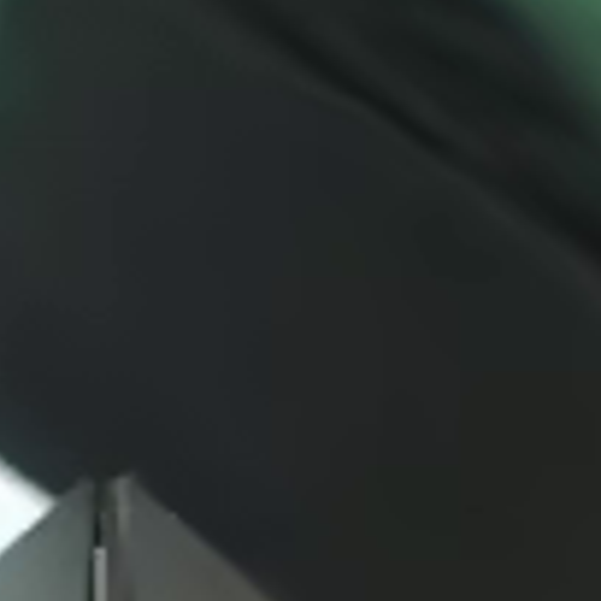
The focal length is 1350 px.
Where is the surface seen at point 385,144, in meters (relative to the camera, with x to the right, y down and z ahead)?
(0.027, -0.050, 0.439)

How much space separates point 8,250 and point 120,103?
0.066 metres

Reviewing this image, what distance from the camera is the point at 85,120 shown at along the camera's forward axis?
447mm

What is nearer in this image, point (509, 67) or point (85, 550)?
point (85, 550)

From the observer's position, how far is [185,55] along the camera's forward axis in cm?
44.2

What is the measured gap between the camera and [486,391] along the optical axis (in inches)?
17.58

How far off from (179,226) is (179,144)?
27 millimetres

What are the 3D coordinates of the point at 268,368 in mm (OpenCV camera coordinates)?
(-11, 22, 452)

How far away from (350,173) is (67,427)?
13.3cm

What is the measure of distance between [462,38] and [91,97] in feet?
0.398

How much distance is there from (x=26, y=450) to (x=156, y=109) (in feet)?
0.431

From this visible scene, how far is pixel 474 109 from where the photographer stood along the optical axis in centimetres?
44.3

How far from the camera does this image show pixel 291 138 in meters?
0.440

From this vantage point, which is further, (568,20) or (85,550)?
(568,20)

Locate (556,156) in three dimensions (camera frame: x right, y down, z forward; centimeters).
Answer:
(8.0, -4.6, 44.2)

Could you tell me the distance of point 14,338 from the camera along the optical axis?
0.469 m

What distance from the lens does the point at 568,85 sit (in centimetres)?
43.7

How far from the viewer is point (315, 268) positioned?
445mm

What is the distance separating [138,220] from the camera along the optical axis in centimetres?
45.0

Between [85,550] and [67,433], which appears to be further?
[67,433]
